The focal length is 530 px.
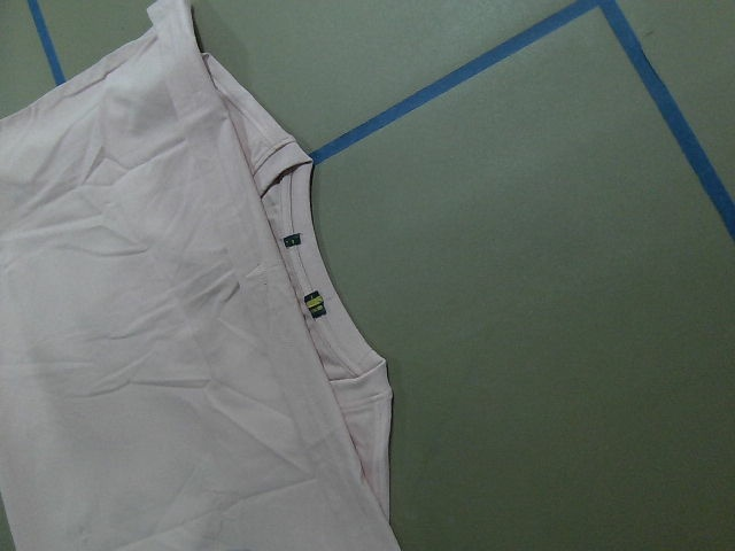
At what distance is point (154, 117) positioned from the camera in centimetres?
42.9

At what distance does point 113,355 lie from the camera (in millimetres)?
422

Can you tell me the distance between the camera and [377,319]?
14.40 inches

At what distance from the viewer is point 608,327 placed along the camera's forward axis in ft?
1.062

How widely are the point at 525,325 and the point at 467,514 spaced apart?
0.127 meters

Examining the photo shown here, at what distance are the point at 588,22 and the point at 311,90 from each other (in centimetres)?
19.2

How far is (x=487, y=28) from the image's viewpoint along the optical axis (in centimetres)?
35.8

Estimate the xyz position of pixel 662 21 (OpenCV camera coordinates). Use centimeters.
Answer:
(18.1, -15.6, 32.7)

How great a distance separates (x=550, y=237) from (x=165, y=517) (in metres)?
0.344

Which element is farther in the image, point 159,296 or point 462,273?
point 159,296

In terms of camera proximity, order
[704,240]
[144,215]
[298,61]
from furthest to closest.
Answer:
[144,215], [298,61], [704,240]

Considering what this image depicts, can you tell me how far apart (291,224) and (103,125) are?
0.638 ft

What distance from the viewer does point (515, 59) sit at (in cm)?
35.1

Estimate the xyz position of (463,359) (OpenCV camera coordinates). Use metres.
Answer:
(0.062, 0.056, 0.347)

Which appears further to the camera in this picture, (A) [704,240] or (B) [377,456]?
(B) [377,456]

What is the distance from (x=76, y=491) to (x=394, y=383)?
0.912 ft

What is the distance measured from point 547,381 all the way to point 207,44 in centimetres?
35.7

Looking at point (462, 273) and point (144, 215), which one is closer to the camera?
point (462, 273)

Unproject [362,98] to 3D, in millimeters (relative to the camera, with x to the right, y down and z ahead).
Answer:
(-5, -126, 380)

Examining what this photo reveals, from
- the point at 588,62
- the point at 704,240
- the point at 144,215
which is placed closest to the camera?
the point at 704,240

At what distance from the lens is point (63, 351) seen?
436mm

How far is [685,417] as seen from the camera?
309 millimetres

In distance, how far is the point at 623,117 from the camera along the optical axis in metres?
0.330
